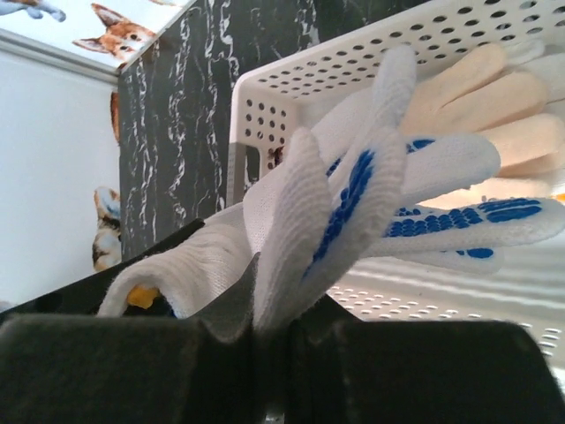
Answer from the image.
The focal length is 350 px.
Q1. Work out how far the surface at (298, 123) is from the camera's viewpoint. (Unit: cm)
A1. 38.8cm or so.

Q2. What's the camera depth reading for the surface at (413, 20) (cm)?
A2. It's roughly 22.5cm from the lens.

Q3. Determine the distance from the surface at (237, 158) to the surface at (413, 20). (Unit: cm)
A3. My estimate is 18.7cm.

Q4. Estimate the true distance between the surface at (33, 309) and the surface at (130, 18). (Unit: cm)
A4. I get 66.9cm.

